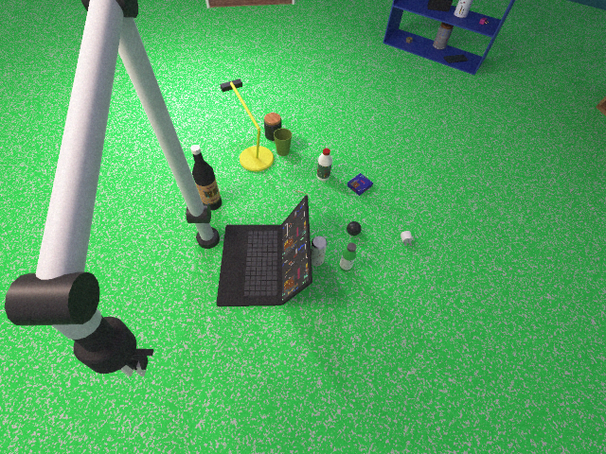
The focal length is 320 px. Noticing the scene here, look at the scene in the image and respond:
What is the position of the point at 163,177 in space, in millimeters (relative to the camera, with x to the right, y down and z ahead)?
(-606, -216, 1382)

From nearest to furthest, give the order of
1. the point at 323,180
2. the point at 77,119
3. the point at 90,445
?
1. the point at 77,119
2. the point at 90,445
3. the point at 323,180

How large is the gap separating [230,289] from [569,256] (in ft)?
4.257

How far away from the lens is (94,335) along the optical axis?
439 millimetres

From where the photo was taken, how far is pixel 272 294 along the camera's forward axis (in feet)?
3.580

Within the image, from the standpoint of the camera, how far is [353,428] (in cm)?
89.4

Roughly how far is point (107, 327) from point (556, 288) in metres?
1.398

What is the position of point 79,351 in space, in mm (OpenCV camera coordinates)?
(-329, 183, 469)

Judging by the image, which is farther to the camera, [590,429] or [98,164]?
[590,429]

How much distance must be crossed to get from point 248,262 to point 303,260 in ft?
0.829

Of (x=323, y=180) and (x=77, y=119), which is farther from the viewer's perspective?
(x=323, y=180)

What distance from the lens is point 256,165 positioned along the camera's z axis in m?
1.420

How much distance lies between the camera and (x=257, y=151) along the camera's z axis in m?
1.394

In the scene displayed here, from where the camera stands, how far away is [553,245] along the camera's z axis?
1.266 metres

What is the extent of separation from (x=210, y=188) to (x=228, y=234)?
0.601 feet

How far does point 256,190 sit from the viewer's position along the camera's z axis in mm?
1362

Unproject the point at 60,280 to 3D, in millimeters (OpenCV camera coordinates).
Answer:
(-281, 62, 369)

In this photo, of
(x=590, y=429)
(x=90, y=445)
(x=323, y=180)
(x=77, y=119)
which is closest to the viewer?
(x=77, y=119)

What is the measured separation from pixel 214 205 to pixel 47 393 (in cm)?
76.8

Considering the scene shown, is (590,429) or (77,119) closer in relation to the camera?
(77,119)

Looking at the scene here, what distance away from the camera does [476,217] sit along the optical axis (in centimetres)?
133.0

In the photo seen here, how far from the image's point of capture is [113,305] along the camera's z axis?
106.2cm

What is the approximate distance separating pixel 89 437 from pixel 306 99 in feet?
5.390
